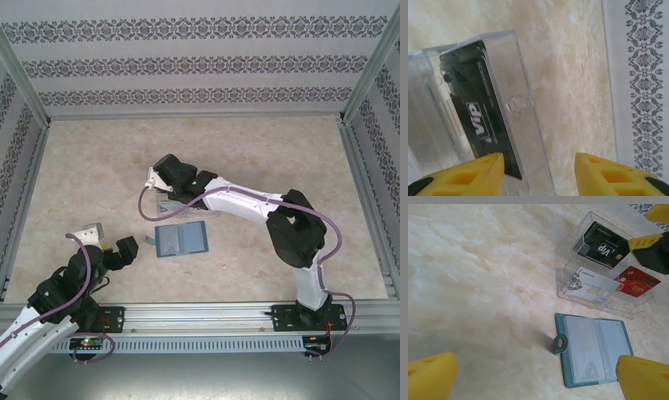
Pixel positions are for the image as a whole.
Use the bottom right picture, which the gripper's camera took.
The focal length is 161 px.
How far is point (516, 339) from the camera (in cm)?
20.3
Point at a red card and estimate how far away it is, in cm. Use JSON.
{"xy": [636, 281], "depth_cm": 29.5}
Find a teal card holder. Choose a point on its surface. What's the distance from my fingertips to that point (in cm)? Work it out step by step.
Where the fingertips would meet: at (537, 362), depth ~ 9.4 cm
Teal card holder: at (593, 349), depth ~ 24.4 cm
Forward = object depth - fingertip depth = 24.4 - 9.4 = 15.0 cm
Right of the fingertips ~ 8.8 cm
Down from the fingertips ~ 3.6 cm
Total distance = sqrt(forward**2 + right**2 + down**2) = sqrt(15.0**2 + 8.8**2 + 3.6**2) = 17.8 cm
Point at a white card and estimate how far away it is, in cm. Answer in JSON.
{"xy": [591, 283], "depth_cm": 26.8}
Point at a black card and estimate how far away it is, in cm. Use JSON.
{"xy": [601, 244], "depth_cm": 24.7}
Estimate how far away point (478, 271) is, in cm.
21.9
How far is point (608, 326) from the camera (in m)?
0.283
